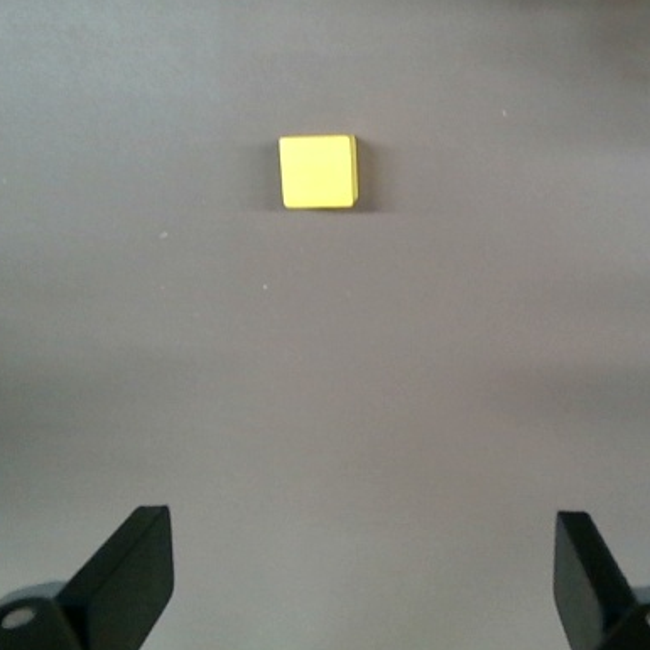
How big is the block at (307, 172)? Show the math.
Real span ≈ 5.7 cm
Edges: (278, 174), (359, 171)
Span in pixels = sqrt((359 - 278)^2 + (174 - 171)^2) = 81 px
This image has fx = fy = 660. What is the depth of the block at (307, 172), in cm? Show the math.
Distance from the camera = focal length * real span / span in pixels = 660 * 5.7 / 81 = 46.4 cm
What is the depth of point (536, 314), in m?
0.536
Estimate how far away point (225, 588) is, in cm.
60.0
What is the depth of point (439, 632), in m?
0.610
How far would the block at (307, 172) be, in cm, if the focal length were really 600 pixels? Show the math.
Distance from the camera = focal length * real span / span in pixels = 600 * 5.7 / 81 = 42.2 cm
